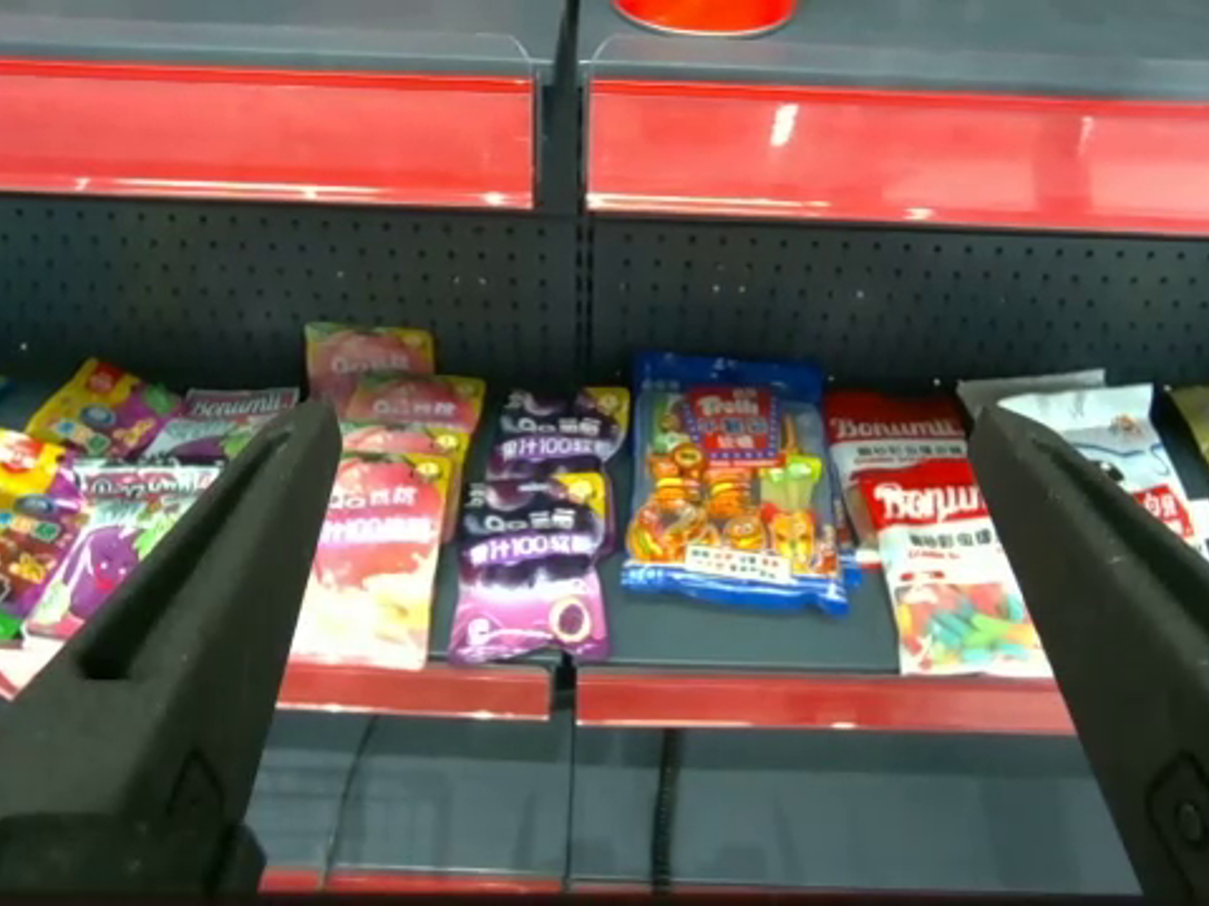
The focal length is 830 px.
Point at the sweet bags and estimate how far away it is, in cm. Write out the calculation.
Position in the image: (739, 492)
Endpoints: (634, 476), (832, 488)
Apparent size = sqrt((832 - 634)^2 + (488 - 476)^2) = 198 px
True size: about 15.1 cm
Depth = focal length * true size / apparent size = 830 * 15.1 / 198 = 63.3 cm
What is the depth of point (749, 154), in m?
0.27
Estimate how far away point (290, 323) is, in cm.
71.6
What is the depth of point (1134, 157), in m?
0.27
